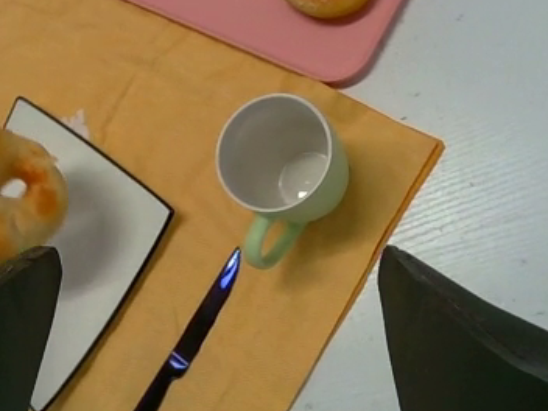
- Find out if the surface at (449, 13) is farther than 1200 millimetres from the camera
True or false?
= false
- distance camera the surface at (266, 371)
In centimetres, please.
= 47.9
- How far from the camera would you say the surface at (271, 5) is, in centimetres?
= 53.7
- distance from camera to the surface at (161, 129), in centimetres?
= 54.7
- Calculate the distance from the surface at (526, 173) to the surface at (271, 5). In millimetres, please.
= 256
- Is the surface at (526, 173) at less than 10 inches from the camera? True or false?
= false
